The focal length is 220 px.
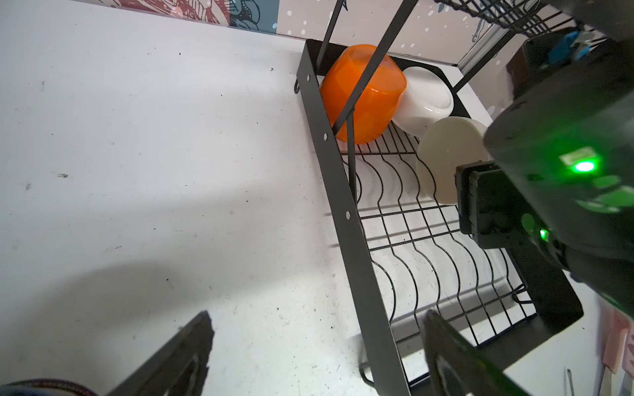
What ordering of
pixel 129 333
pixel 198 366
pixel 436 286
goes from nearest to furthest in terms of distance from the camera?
pixel 198 366
pixel 129 333
pixel 436 286

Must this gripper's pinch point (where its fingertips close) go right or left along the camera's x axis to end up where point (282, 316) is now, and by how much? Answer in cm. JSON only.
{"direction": "left", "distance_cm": 3.3}

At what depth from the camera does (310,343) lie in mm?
222

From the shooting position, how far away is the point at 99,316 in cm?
18.2

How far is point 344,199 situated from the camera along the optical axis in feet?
0.761

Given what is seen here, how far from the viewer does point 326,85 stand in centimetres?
30.2

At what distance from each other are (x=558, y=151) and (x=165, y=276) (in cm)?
27.6

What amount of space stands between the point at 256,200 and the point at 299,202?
5.3 cm

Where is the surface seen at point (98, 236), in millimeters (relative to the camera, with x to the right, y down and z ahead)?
(-199, 37, 203)

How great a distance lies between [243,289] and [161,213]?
111 mm

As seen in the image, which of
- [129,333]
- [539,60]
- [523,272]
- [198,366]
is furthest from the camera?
[523,272]

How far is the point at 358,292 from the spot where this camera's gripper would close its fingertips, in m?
0.133

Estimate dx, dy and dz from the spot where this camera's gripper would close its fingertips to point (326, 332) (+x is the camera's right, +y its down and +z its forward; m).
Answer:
(0.012, 0.085, 0.137)

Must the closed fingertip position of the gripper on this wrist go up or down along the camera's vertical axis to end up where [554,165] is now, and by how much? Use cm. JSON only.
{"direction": "up", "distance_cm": 6.1}

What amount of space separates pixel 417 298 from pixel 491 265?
0.147 metres

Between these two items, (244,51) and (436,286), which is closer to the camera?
(436,286)

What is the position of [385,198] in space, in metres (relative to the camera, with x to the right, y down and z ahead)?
(0.101, 0.008, 0.326)

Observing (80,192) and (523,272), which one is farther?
(523,272)

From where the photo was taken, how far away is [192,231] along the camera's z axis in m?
0.230

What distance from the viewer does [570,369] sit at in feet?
1.016

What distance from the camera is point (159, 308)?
0.643 ft

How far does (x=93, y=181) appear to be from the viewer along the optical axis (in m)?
0.220

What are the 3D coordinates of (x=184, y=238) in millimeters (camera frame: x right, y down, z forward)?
(-133, 43, 226)

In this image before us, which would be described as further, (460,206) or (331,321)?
(331,321)

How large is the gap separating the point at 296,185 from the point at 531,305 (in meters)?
0.375

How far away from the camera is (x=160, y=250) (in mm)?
215

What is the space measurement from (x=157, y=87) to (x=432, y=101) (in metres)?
0.389
